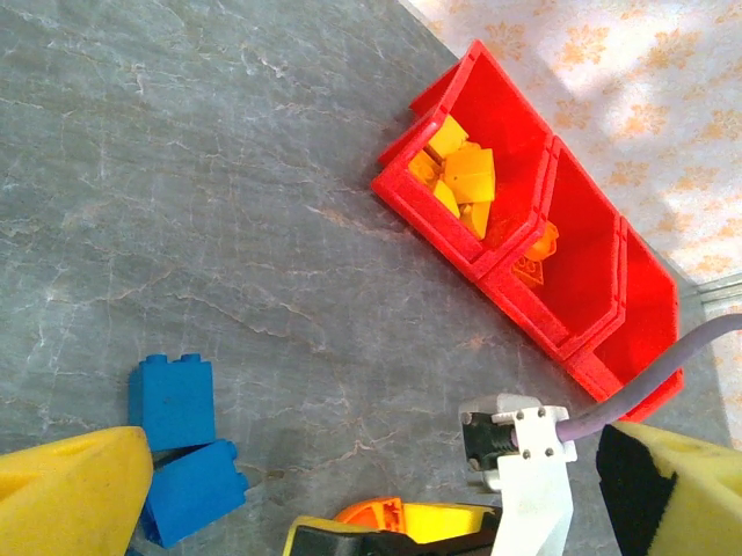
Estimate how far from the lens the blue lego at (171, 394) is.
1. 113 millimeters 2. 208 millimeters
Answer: 2
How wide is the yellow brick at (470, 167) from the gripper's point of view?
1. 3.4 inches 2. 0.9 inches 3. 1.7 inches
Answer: 3
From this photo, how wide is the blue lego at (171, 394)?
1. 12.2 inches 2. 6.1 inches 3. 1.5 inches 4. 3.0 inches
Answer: 3
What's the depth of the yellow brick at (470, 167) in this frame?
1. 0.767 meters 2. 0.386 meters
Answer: 2
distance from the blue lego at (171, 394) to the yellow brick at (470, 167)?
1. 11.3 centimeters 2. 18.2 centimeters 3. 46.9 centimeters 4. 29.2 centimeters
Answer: 4
